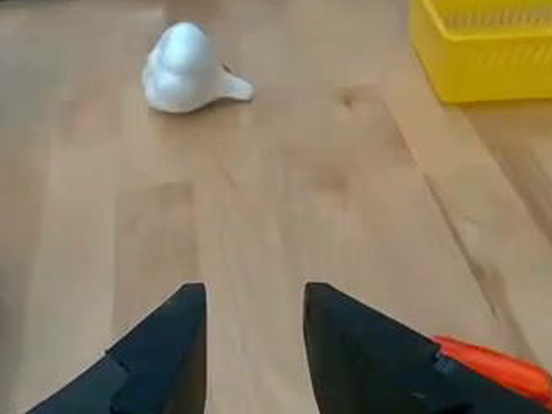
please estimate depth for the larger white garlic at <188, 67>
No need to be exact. The depth is 0.36 meters.
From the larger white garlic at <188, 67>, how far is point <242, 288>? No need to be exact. Best guess: 0.16 meters.
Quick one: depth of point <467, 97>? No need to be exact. Approximately 0.39 meters.
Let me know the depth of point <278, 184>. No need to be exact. I'd estimate 0.34 meters.
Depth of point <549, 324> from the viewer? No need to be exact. Close to 0.28 meters.
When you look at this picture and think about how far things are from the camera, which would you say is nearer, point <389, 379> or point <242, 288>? Pretty sure it's point <389, 379>.
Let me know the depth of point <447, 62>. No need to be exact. The depth is 0.37 meters.
